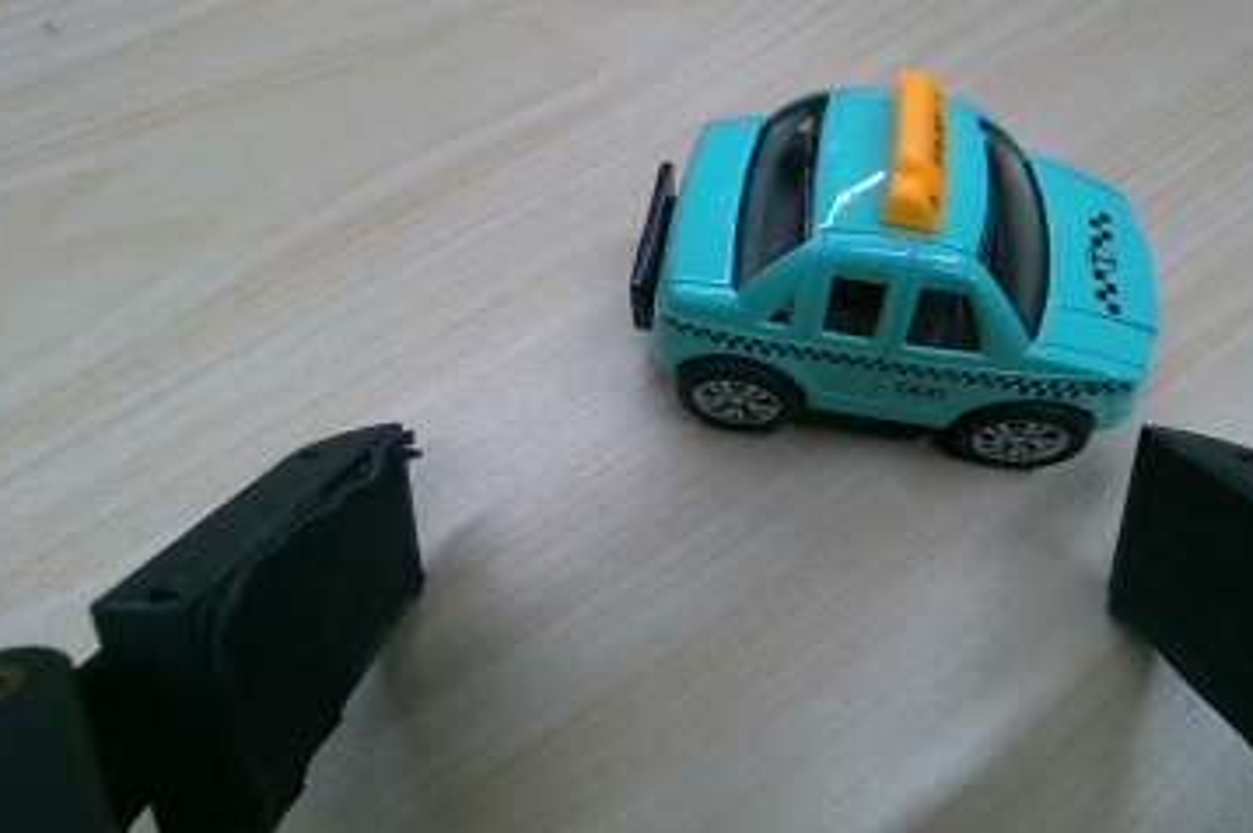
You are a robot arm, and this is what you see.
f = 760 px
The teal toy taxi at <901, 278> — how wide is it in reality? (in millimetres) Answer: Around 42mm
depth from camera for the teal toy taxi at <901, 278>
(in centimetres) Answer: Around 8.7cm
